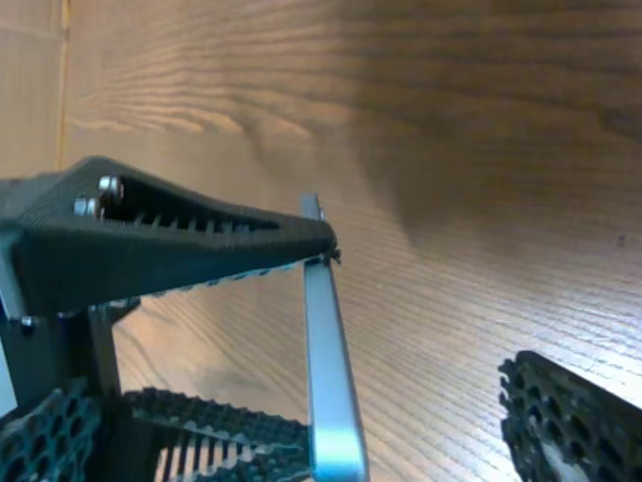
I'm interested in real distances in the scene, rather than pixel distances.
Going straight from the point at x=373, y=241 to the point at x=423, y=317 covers 50 mm.
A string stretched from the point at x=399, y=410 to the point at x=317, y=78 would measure 200 mm.
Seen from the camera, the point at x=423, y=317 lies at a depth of 247 mm.
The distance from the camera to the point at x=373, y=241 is 269 mm.
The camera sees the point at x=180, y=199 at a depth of 131 mm.
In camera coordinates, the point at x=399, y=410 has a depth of 258 mm.
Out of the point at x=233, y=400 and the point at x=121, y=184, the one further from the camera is the point at x=233, y=400.
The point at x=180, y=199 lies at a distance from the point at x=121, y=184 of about 17 mm.
